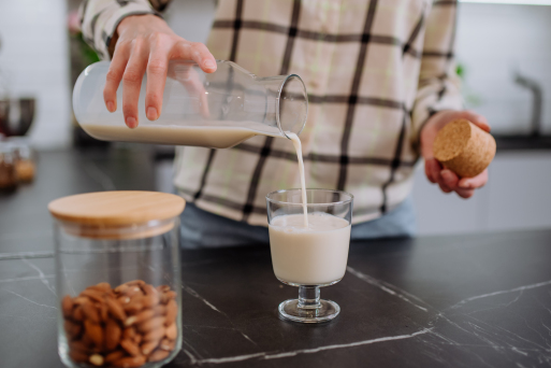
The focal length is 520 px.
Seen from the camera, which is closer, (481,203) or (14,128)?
(14,128)

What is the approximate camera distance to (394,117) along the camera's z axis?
113 centimetres

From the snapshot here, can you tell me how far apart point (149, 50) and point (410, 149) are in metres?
0.68

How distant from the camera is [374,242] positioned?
1.08 metres

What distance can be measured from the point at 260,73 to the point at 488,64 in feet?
7.86

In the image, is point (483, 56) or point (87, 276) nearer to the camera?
point (87, 276)

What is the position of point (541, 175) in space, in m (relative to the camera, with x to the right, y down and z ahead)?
(1.26, -0.04, 2.46)

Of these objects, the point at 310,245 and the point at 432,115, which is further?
the point at 432,115

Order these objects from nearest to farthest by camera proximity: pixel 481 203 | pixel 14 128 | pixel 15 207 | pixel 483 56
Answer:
pixel 15 207 < pixel 14 128 < pixel 481 203 < pixel 483 56

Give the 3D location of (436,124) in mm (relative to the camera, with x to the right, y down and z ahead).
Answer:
(328, -121, 1060)

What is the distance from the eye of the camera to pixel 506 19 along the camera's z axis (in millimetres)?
3021

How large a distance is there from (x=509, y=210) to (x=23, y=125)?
214 cm

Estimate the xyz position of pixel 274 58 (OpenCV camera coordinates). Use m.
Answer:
(0.00, -0.26, 1.07)

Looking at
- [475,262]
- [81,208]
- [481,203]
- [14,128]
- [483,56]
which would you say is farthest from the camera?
[483,56]

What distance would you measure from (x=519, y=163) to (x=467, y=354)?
2.05 metres

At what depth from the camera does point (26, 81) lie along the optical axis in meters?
2.54

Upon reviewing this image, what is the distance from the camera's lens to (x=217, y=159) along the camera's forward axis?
1.11 metres

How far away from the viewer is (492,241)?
1084 mm

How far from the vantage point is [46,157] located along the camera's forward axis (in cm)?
235

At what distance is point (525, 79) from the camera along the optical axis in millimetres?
3046

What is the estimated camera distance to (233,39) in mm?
1071

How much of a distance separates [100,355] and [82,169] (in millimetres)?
1554

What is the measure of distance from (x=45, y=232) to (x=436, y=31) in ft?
3.28
